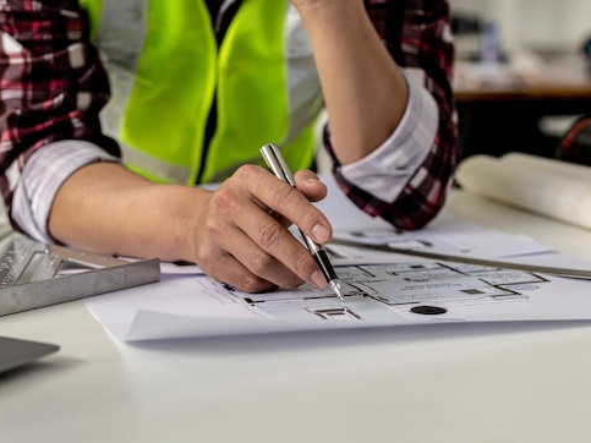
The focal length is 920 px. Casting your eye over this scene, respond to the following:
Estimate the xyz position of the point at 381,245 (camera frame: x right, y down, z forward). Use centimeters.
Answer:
(8, 2, 86)

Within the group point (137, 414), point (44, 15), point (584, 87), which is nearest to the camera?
point (137, 414)

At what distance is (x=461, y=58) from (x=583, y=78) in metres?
0.85

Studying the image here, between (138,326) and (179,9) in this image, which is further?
(179,9)

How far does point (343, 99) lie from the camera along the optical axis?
0.93 meters

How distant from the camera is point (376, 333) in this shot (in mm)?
581

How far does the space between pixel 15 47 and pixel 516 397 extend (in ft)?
2.36

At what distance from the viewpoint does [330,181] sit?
1.13 meters

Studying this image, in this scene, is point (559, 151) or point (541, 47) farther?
point (541, 47)

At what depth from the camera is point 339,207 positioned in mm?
1052

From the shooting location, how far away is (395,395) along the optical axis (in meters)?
0.48

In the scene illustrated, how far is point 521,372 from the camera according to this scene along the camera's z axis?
0.52m

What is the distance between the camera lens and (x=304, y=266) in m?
0.65

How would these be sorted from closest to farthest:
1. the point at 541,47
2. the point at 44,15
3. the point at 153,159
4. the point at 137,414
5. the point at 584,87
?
the point at 137,414
the point at 44,15
the point at 153,159
the point at 584,87
the point at 541,47

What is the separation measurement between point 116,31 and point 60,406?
730 millimetres

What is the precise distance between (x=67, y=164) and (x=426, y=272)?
400mm

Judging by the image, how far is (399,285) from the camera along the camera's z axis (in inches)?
27.1

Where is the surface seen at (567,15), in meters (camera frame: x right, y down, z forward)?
(1.64, -1.25, 5.57)

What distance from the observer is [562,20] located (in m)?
5.63

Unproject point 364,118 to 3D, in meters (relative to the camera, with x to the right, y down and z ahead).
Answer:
(0.07, -0.11, 0.94)

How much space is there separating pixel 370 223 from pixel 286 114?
1.08ft

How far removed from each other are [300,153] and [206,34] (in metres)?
0.32

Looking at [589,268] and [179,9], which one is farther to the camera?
[179,9]
